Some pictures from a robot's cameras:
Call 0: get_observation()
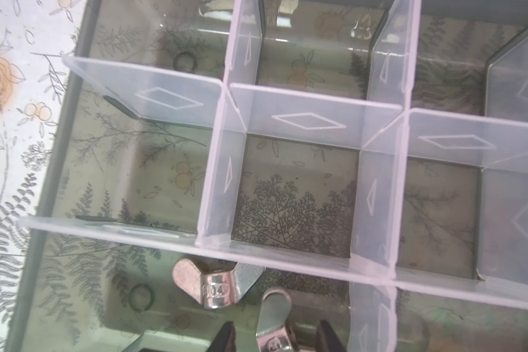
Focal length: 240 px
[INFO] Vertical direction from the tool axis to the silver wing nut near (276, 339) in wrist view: down
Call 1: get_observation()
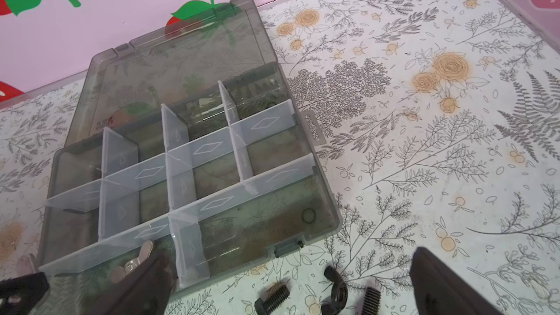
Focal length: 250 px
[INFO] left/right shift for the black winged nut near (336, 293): right by 42 mm
